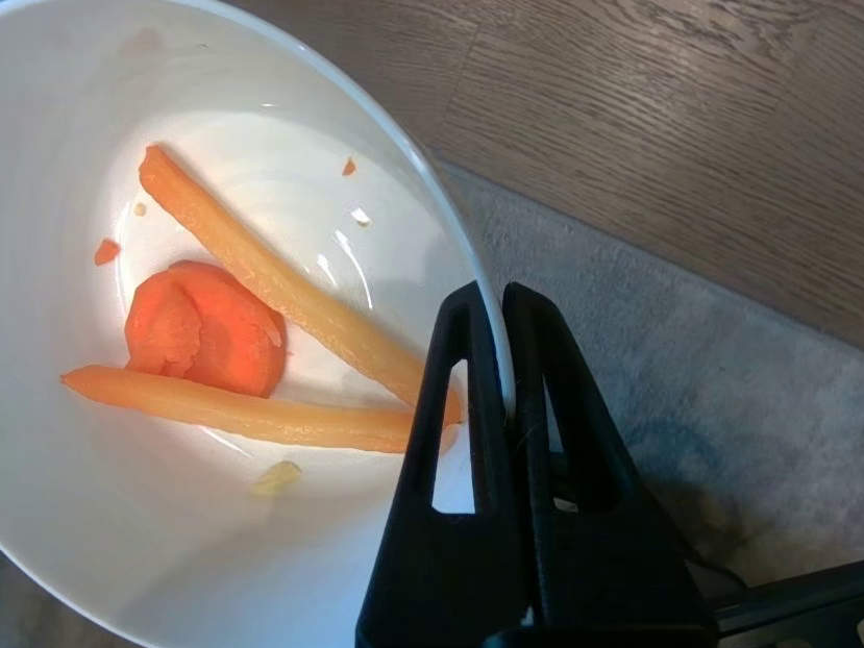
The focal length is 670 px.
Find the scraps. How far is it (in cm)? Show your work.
Pixel: (205, 330)
Opposite edges: (131, 308), (287, 342)
Span in pixels = sqrt((287 - 131)**2 + (342 - 308)**2) = 160 px
Physical span ~ 3.5 cm
Distance from the camera = focal length * physical span / span in pixels = 670 * 3.5 / 160 = 14.7 cm
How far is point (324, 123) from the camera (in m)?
0.13
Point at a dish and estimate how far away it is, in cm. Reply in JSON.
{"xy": [34, 440], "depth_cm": 14.2}
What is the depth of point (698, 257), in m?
0.70
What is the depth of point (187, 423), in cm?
15.0
